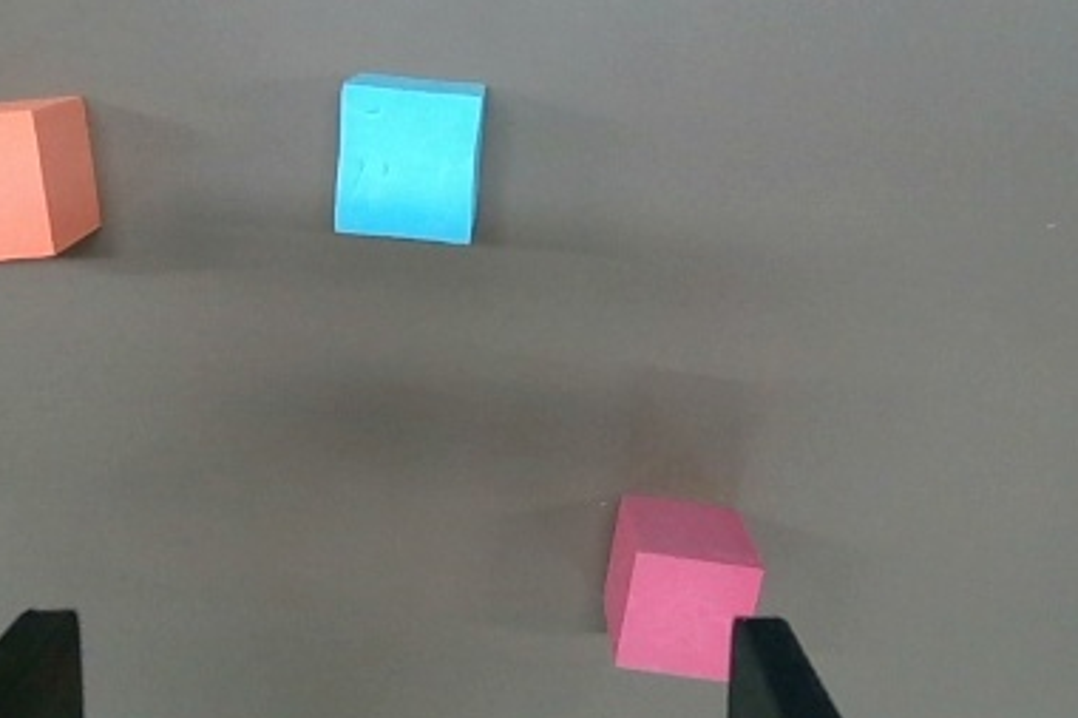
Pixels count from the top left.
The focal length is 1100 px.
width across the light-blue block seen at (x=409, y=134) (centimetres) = 5.8
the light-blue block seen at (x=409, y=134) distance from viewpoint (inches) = 17.6
